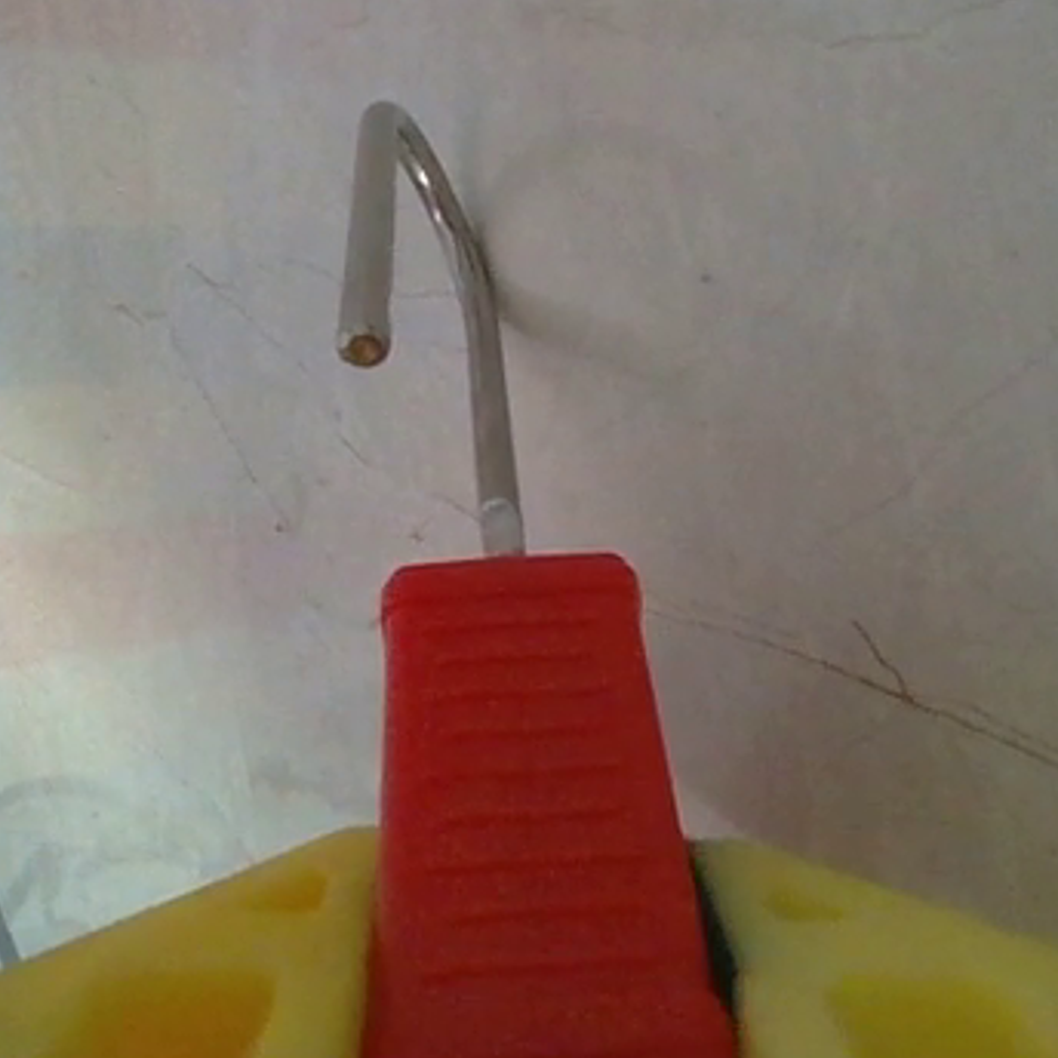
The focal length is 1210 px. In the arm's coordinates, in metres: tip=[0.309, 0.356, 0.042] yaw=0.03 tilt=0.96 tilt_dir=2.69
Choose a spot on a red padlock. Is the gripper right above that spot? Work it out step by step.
Red padlock: pixel (548, 905)
Going straight down, the gripper lands at: (799, 811)
Offset right in the image ≈ 0.014 m (measured in the arm's xy plane; from this camera angle, the point appears left of the landing spot)
Offset up in the image ≈ 0.008 m (measured in the arm's xy plane; from this camera angle, the point appears below the landing spot)
Image right, in the arm's axes = (cos(yaw), sin(yaw)) = (cos(0.03), sin(0.03)) = (1.000, 0.030)
Image up, in the arm's axes = (-sin(yaw), cos(yaw)) = (-0.030, 1.000)
Move = offset right × image right + offset up × image up = 0.014 × (1.000, 0.030) + 0.008 × (-0.030, 1.000) = (0.014, 0.008) m
Goal = tip + move = (0.309, 0.356) + (0.014, 0.008) = (0.323, 0.364) m
Distance to move = √(0.014² + 0.008²) = 0.016 m
Lined up (within 0.02 m)? 0.016 < 0.02, so yes
